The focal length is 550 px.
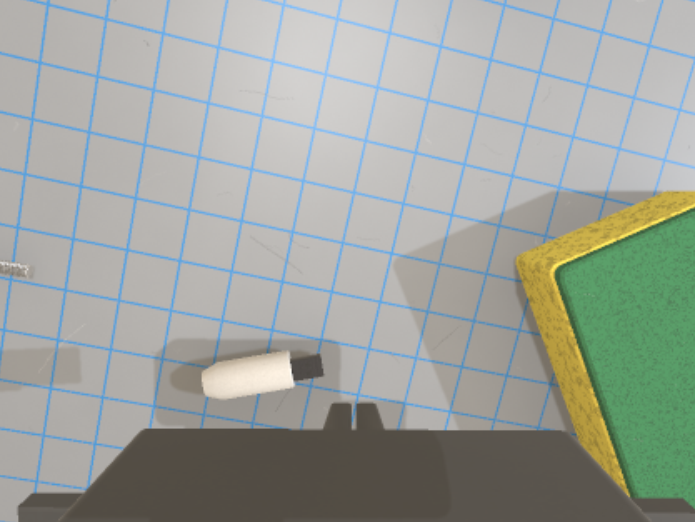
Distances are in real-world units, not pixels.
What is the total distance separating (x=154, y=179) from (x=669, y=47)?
0.669 ft

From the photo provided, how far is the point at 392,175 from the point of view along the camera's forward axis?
21.6 cm

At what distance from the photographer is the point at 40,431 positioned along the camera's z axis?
21.5 centimetres

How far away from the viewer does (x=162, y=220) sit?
20.9cm

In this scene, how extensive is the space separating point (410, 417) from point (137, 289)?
0.121 meters

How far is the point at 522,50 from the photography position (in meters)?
0.214

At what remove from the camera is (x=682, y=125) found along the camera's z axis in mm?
224

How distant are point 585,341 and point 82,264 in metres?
0.184

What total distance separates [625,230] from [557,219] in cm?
3.1

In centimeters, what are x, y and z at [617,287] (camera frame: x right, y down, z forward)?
(9.1, 0.9, 18.7)

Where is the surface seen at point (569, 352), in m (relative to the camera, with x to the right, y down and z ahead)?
(0.082, 0.034, 0.205)

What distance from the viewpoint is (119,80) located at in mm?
202

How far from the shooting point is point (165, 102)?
0.204 m

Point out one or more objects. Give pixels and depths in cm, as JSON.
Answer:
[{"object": "sponge", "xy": [662, 342], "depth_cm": 19.2}, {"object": "plug", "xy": [259, 374], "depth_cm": 20.7}]

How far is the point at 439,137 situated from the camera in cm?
21.5
